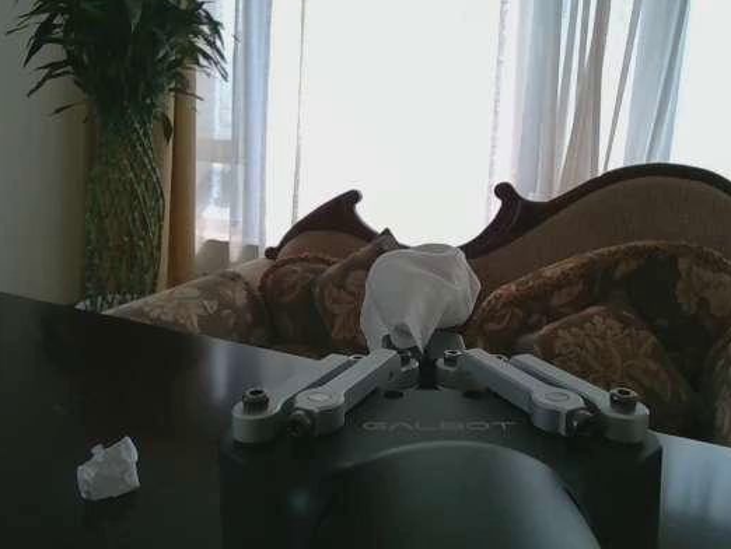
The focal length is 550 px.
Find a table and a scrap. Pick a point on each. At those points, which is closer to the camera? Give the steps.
Table: at (35, 394), depth ≈ 60.9 cm
Scrap: at (108, 469), depth ≈ 44.9 cm
Compare the depths: 44.9 < 60.9
Closer to the camera: scrap
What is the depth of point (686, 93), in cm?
220.0
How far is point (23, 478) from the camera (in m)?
0.469
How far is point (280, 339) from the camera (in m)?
1.815
